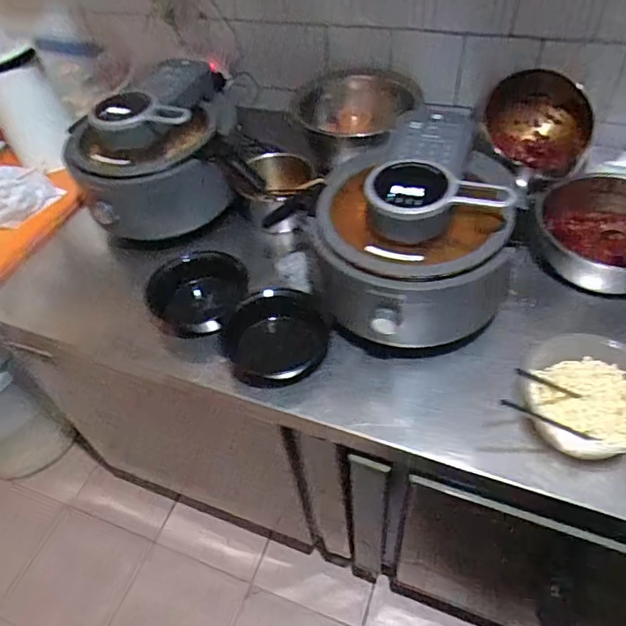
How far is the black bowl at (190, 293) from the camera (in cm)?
84.8
